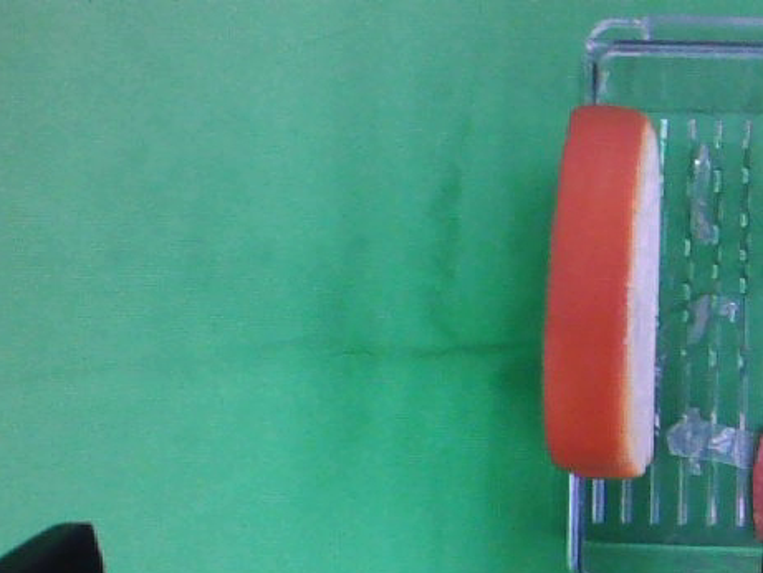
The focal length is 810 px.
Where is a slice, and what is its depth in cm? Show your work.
Pixel: (598, 363)
Opposite edges: (596, 475), (607, 106)
Size in pixels = √((607 − 596)² + (475 − 106)²) = 369 px
True size ≈ 9.6 cm
Depth = focal length × true size ÷ size in pixels = 810 × 9.6 ÷ 369 = 21.1 cm
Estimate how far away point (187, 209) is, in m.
0.330
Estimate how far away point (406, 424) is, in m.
0.324
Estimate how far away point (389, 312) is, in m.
0.327
